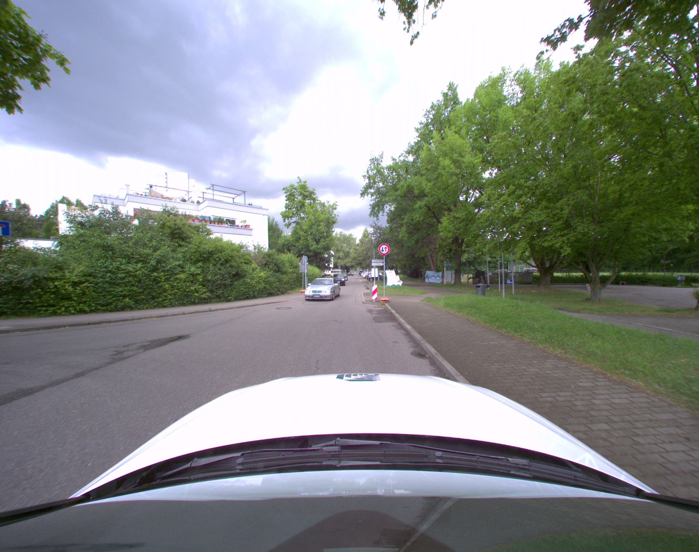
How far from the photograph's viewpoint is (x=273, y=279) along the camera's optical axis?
17755mm

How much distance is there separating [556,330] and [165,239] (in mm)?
14947

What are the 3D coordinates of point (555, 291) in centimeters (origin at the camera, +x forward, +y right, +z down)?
(2067, 1590, 131)

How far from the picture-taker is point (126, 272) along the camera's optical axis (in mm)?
10341

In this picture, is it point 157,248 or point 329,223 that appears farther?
point 329,223

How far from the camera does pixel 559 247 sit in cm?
1510

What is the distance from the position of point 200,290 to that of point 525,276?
38179 mm

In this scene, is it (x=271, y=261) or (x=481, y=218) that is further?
(x=271, y=261)

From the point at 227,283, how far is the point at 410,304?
31.1ft

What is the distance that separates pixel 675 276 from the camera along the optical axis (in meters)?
30.1

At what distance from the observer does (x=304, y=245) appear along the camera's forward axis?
35.5 metres

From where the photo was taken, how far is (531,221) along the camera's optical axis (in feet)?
45.0

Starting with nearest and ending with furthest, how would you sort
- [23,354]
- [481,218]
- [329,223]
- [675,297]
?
[23,354], [481,218], [675,297], [329,223]

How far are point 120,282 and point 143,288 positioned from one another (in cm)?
75

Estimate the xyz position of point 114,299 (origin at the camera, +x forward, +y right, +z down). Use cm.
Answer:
(1002, -920, 93)

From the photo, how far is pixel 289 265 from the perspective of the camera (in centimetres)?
2189

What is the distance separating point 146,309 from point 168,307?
83 cm

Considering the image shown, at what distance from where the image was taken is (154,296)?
11041 millimetres

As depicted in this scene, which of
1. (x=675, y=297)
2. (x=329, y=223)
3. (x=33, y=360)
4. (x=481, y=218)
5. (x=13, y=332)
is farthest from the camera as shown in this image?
(x=329, y=223)

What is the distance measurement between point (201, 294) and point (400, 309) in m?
9.65

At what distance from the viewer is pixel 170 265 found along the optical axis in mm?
11116

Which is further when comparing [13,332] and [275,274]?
[275,274]

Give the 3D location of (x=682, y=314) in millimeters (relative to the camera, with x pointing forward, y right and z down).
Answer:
(10393, 13054, 1573)
